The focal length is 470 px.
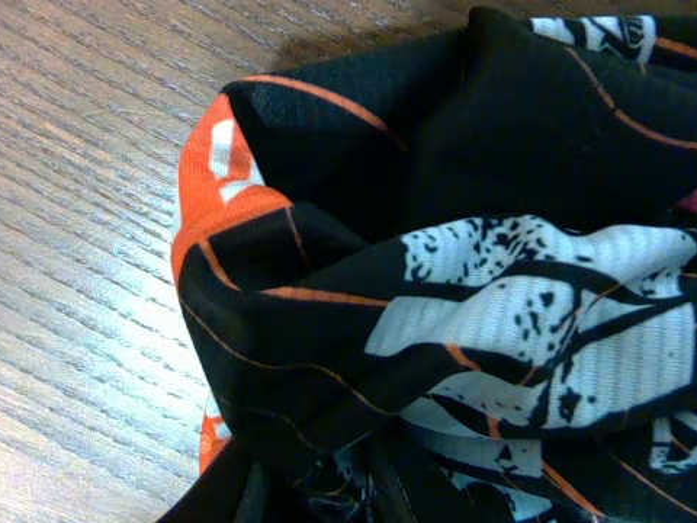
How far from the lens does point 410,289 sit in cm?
6.5

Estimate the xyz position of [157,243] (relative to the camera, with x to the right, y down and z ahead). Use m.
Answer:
(-0.040, -0.004, 0.096)

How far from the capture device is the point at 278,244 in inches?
2.70

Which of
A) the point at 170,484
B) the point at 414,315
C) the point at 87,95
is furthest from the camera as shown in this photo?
the point at 170,484

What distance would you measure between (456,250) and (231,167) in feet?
0.12

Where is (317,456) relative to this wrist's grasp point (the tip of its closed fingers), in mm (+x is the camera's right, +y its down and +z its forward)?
(2, -5, -25)

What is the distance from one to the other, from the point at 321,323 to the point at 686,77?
0.232ft

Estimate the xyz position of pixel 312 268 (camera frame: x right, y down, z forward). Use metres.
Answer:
(-0.005, 0.001, 0.068)

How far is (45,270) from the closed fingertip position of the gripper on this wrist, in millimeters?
67

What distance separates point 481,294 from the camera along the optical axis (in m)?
0.07

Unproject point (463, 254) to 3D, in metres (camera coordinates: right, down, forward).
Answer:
(0.016, -0.001, 0.067)

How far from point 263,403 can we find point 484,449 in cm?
3.7

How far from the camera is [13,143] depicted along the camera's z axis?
8.9 centimetres

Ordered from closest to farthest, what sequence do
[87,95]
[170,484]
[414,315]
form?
[414,315] → [87,95] → [170,484]

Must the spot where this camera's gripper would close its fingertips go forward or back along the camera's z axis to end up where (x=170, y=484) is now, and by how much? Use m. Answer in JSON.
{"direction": "forward", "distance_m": 0.020}

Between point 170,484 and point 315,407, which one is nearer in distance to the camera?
point 315,407

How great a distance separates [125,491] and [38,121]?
9.1 cm

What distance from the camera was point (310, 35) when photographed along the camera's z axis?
8.4 cm

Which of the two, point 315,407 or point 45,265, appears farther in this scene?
point 45,265

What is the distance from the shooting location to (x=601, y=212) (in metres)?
0.08

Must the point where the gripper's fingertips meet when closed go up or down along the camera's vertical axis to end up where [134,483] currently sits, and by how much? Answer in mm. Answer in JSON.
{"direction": "down", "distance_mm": 22}

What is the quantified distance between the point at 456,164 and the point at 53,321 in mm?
92

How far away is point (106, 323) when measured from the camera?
10.2cm

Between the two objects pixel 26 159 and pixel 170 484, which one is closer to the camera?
pixel 26 159

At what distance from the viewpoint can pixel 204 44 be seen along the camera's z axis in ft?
0.28

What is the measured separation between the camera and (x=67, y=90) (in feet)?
0.28

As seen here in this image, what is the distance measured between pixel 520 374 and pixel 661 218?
3.7cm
